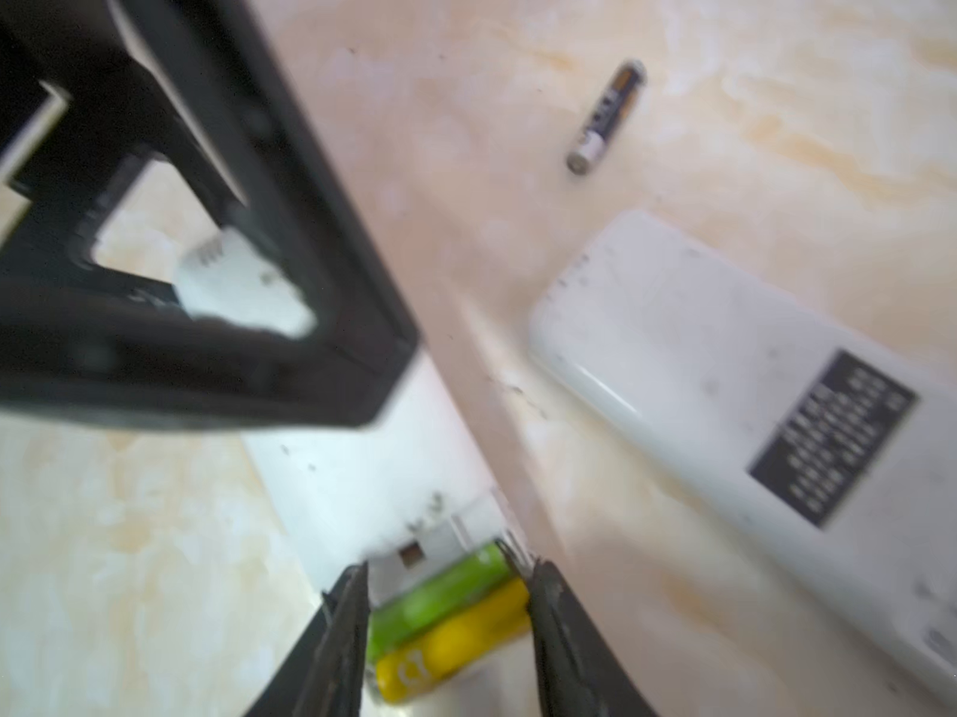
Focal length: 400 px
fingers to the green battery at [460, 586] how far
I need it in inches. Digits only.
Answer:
0.2
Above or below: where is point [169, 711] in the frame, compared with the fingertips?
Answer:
below
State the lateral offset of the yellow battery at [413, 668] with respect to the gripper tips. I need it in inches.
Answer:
0.3 to the left
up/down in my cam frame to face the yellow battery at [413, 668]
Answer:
down
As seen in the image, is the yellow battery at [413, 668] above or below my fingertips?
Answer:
below
